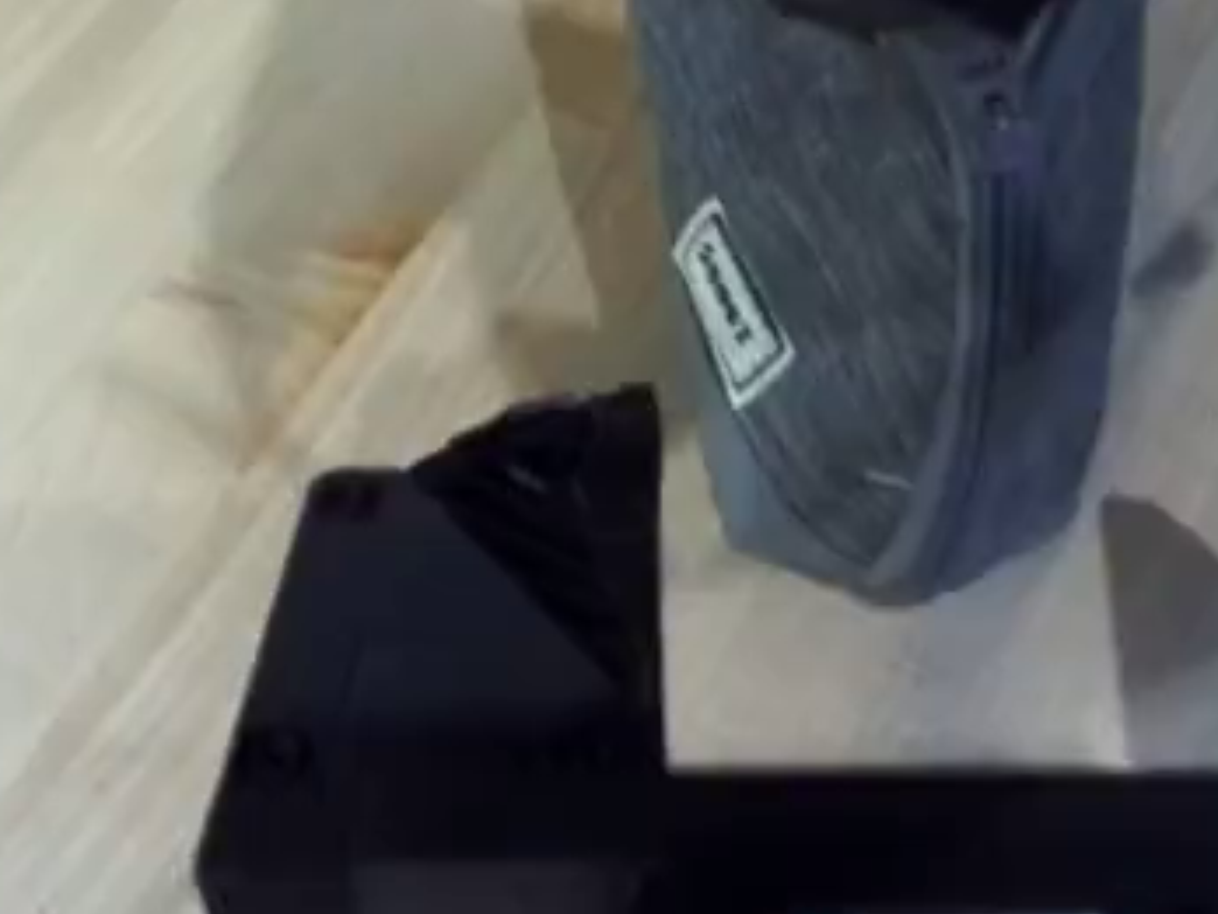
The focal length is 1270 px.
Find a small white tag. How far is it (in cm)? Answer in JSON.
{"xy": [750, 344], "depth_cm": 24.7}
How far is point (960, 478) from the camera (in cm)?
21.4
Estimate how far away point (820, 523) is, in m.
0.244
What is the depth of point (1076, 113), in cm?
21.1
